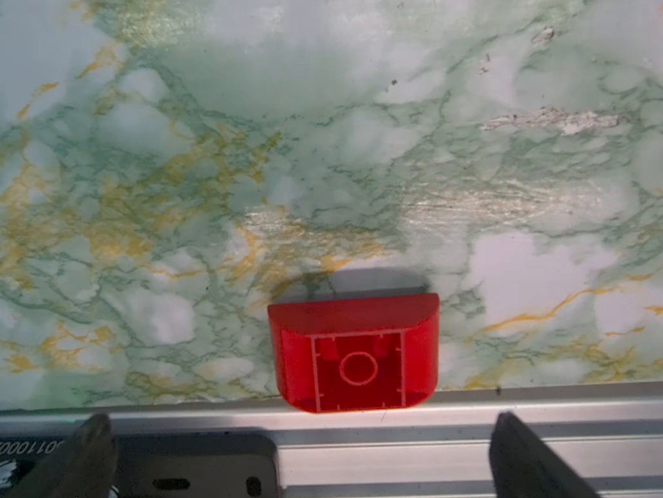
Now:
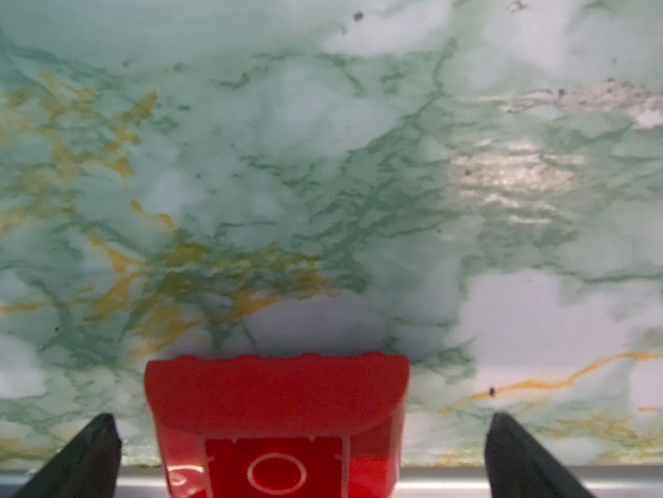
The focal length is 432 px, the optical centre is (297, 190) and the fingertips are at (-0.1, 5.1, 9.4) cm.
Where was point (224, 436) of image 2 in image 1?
[325, 336]
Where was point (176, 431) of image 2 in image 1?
[293, 334]
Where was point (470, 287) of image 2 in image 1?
[474, 245]
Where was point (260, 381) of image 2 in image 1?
[343, 310]
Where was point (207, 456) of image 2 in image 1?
[315, 353]
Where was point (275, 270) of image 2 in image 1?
[348, 239]
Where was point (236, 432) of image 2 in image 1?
[333, 333]
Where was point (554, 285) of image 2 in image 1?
[530, 240]
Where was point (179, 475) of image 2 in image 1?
[292, 374]
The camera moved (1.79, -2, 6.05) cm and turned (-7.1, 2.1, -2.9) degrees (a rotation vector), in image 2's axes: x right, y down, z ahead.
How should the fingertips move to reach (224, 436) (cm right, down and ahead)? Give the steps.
Match in image 1: (325, 336)
Lens distortion: small
Without the rotation = (325, 336) rotated by (7.1, -2.1, 2.9) degrees = (303, 279)
Shift in y = 279 - 436 = -157 px
Pixels from centre = 279 - 190 = 89 px
Depth = (focal length × move down - pixels from centre × move ahead) / shift = (432 × (-2) - 89 × 6.05) / (-157) = (-864 - 538.45) / (-157) = -1402.45 / (-157) = 8.9 cm
Right of the camera ≈ -1.5 cm
Down from the camera ≈ 4.8 cm
From the fingertips = (right, down, depth) - fingertips = (-1.5, 4.8, 8.9) - (-0.1, 5.1, 9.4) = (-1.4, -0.3, -0.5) cm
Is that point where the fingertips would close? yes
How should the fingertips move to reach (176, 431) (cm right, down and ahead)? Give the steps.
Match in image 1: (293, 334)
Lens distortion: small
Without the rotation = (293, 334) rotated by (7.1, -2.1, 2.9) degrees = (272, 276)
Shift in y = 276 - 431 = -155 px
Pixels from centre = 276 - 190 = 86 px
Depth = (focal length × move down - pixels from centre × move ahead) / shift = (432 × (-2) - 86 × 6.05) / (-155) = (-864 - 520.3) / (-155) = -1384.3 / (-155) = 8.9 cm
Right of the camera ≈ -2.5 cm
Down from the camera ≈ 4.7 cm
From the fingertips = (right, down, depth) - fingertips = (-2.5, 4.7, 8.9) - (-0.1, 5.1, 9.4) = (-2.4, -0.4, -0.5) cm
Is that point where the fingertips would close? maybe
